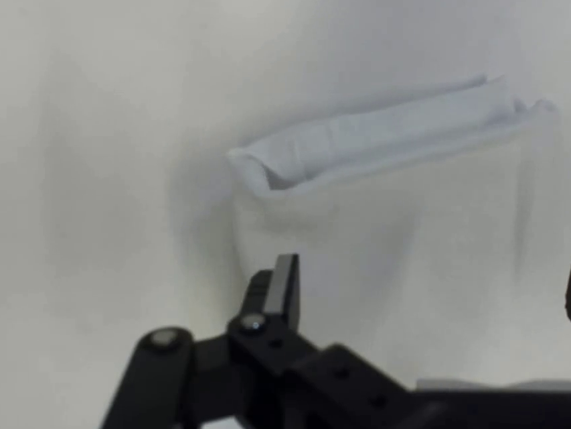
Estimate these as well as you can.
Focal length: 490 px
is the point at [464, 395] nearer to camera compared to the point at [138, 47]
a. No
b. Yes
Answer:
b
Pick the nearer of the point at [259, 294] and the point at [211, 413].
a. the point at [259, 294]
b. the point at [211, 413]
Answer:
b
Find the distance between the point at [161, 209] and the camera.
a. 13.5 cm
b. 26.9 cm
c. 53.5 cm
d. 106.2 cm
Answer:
b
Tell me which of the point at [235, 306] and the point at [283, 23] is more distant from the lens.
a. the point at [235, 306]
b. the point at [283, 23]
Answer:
a
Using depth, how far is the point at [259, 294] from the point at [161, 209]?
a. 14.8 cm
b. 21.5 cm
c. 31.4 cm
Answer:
a
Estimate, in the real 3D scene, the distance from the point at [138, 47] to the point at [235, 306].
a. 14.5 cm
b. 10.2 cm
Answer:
a
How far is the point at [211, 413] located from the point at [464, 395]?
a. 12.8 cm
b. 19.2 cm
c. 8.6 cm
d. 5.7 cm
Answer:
d
